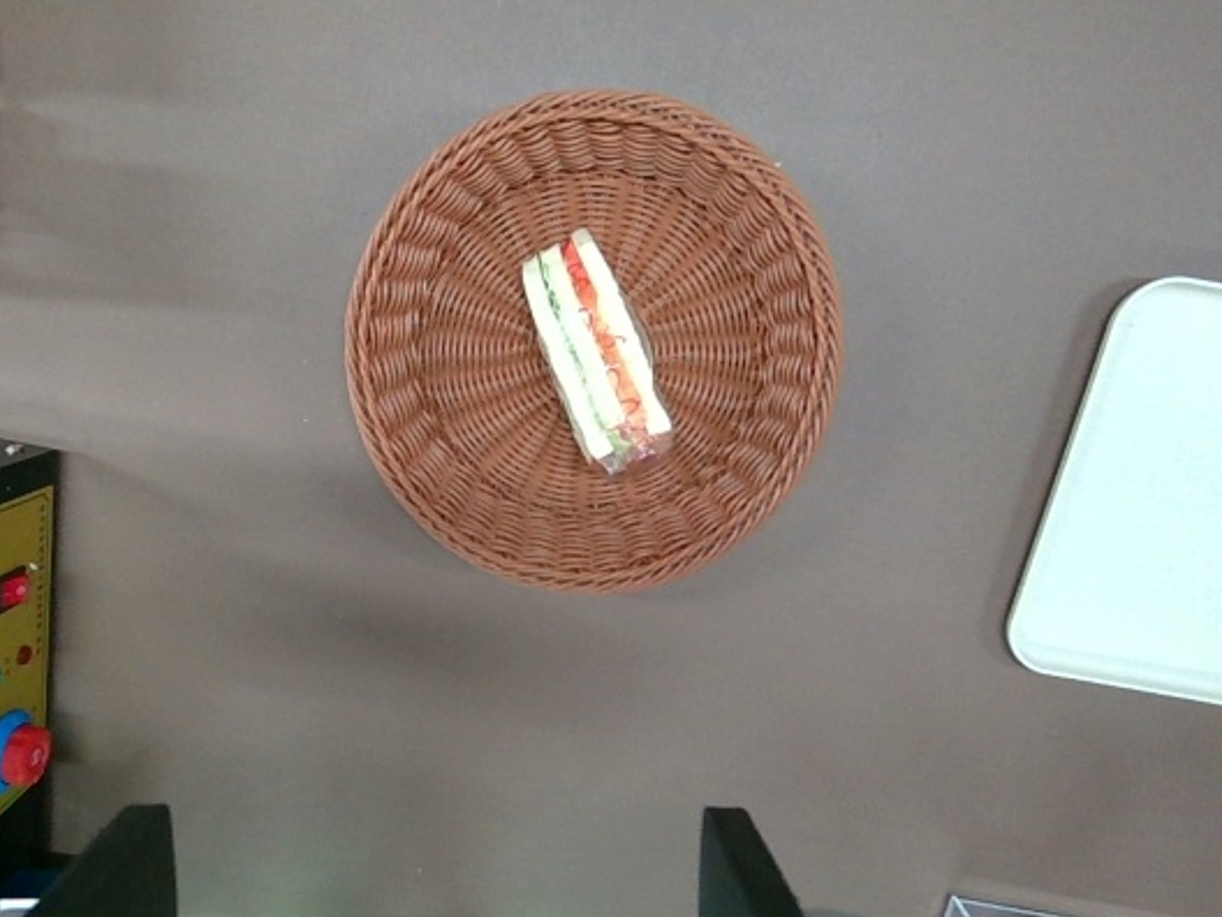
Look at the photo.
The tray is at a depth of 23.2 inches.
The breadth of the basket is about 11.5 inches.
Of the sandwich and the basket, the one in front from the camera's view is the sandwich.
